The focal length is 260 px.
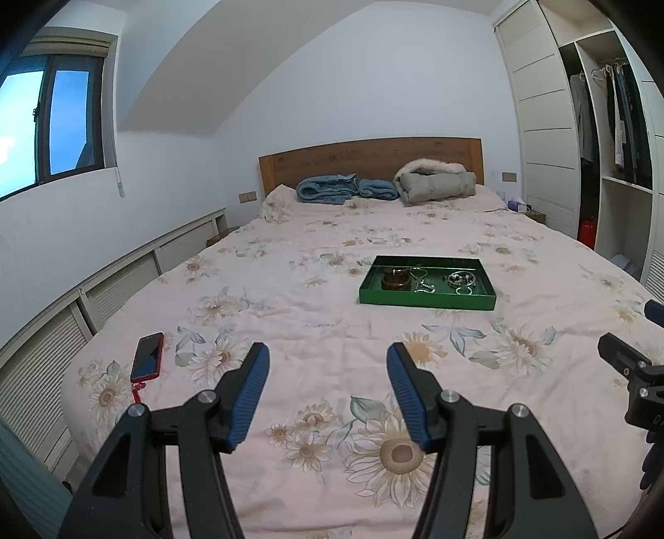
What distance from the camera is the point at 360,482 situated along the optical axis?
0.708 ft

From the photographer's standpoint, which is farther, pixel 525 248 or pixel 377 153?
pixel 377 153

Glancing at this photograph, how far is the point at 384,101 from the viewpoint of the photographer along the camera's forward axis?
164.5 centimetres

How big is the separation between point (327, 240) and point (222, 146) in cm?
170.0

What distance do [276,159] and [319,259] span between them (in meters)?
1.47

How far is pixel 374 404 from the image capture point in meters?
0.31

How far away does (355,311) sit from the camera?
0.53m

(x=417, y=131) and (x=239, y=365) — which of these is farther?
(x=417, y=131)

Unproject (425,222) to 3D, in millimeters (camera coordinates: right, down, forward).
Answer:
(451, -263, 1110)

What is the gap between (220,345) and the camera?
1.583 ft

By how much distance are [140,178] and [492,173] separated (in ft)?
8.76

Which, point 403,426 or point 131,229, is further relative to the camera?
point 131,229

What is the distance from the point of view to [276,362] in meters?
0.42

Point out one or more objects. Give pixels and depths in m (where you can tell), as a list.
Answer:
- folded blue blanket [345,189]: 1.638 m
- silver chain necklace [421,282]
- brown bangle [396,280]
- red phone [147,358]: 0.446 m
- grey coat [436,185]: 1.410 m

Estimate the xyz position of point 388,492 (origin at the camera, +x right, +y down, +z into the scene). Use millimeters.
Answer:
(63, 229, 197)

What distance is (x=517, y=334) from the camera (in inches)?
14.38

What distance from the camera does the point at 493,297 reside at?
1.448ft

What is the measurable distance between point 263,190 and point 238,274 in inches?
59.53
